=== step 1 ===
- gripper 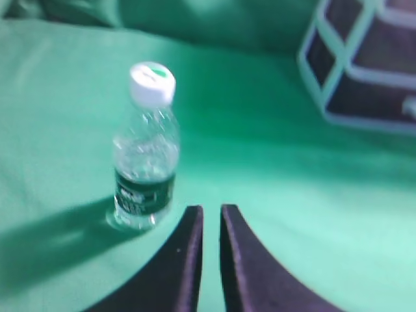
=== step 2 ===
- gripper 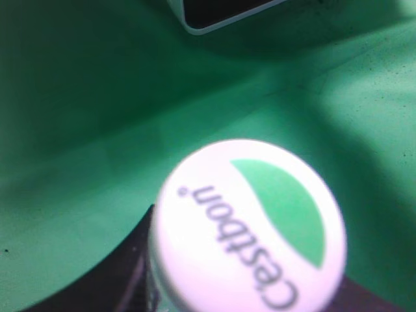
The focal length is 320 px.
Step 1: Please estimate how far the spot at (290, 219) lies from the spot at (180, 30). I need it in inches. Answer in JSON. {"answer_in": 19}
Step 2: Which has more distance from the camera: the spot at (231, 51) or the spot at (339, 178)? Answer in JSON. {"answer": "spot at (231, 51)"}
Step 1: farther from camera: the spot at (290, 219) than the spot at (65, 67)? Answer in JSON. {"answer": false}
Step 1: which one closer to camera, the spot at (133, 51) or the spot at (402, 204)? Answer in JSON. {"answer": "spot at (402, 204)"}
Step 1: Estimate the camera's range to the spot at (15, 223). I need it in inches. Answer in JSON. {"answer_in": 13}
